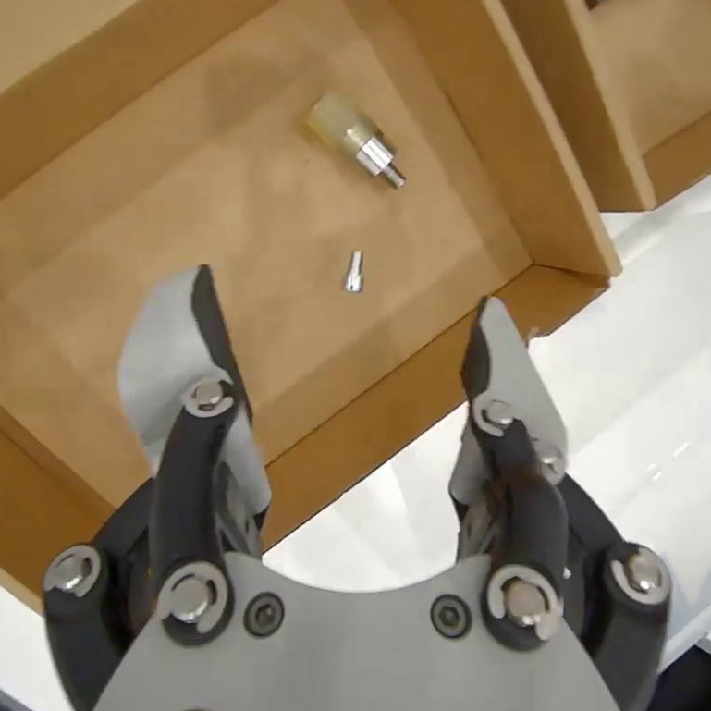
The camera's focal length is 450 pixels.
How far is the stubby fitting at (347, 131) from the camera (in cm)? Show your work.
Real size ~ 6.1 cm
Opposite edges: (314, 104), (405, 181)
Size in pixels = sqrt((405 - 314)**2 + (181 - 104)**2) = 119 px
Distance from the camera = focal length * real size / size in pixels = 450 * 6.1 / 119 = 23.1 cm
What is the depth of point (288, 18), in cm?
22.2
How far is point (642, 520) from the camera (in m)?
0.35
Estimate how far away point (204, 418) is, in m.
0.09
